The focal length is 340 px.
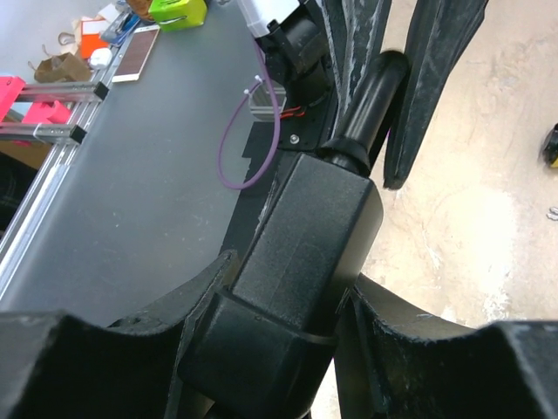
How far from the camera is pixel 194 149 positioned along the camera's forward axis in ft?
1.87

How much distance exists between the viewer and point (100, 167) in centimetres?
63.6

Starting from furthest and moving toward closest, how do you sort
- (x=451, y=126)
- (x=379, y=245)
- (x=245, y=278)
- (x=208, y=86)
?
(x=208, y=86)
(x=451, y=126)
(x=379, y=245)
(x=245, y=278)

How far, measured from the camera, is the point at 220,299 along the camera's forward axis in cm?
8.0

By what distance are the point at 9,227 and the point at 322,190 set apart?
0.79 meters

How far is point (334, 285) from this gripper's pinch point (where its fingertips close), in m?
0.07

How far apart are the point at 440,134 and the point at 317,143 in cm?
16.1

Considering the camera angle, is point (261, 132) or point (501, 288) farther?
point (261, 132)

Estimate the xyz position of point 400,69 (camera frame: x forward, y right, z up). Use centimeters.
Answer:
(8.6, 2.9, 3.6)

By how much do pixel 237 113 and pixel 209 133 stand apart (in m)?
0.06

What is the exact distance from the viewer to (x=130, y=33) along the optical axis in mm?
779

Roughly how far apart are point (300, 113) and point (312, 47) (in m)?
0.11

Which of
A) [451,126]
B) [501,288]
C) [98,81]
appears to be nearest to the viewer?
[501,288]

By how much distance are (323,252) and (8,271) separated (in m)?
0.73

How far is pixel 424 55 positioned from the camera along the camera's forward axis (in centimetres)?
8.3

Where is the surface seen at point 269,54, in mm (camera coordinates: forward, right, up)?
(419, -20, 197)

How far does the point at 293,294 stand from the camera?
8.2 centimetres

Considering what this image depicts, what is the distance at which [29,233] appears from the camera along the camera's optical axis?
2.069ft

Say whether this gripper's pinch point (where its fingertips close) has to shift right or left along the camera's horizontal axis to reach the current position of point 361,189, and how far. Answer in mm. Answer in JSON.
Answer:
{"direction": "right", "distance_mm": 21}

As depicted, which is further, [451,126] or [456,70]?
[456,70]

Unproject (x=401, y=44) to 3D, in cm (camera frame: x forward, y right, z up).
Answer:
(51.7, 17.6, 25.8)

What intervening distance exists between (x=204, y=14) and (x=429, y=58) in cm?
75.7

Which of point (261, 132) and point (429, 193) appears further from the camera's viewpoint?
point (261, 132)

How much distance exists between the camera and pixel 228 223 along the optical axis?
1.601 feet

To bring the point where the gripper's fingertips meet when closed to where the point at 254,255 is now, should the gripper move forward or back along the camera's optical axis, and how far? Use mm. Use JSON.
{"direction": "back", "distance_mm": 62}

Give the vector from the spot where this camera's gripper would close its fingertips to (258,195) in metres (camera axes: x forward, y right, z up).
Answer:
(0.339, -0.037, 0.045)

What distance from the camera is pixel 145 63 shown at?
717mm
